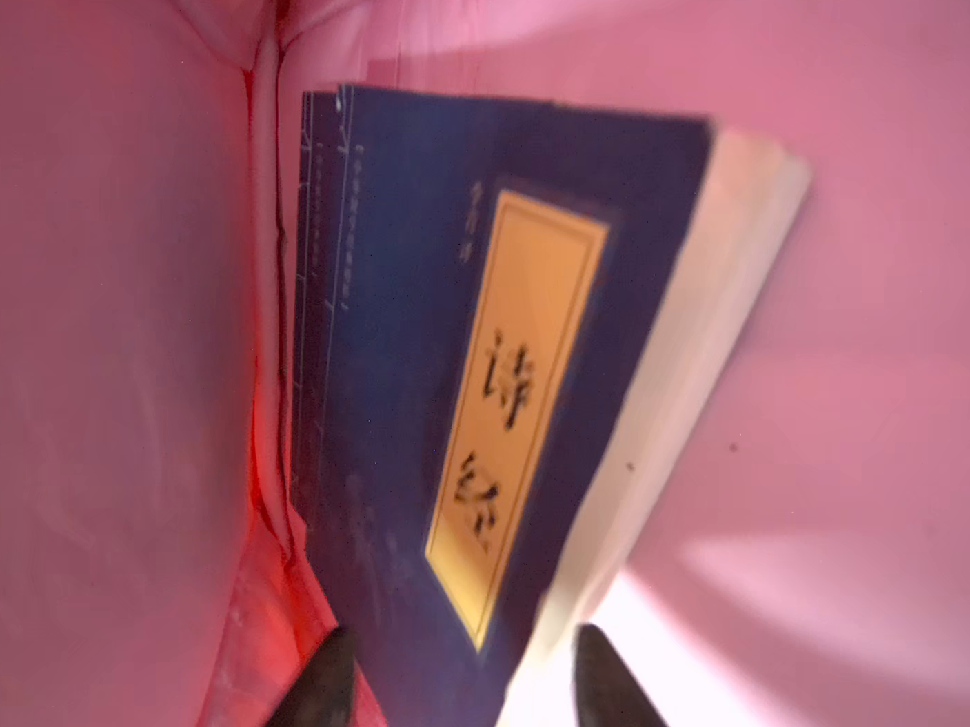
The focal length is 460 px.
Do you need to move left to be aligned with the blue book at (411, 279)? yep
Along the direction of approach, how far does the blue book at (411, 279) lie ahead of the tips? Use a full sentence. Counting only the direction the gripper points, the blue book at (411, 279) is ahead of the jaw tips by 5.5 centimetres.
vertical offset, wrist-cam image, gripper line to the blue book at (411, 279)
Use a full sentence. In the tool frame, the up-or-down offset from the tool line to the blue book at (411, 279) is 5.7 centimetres up.
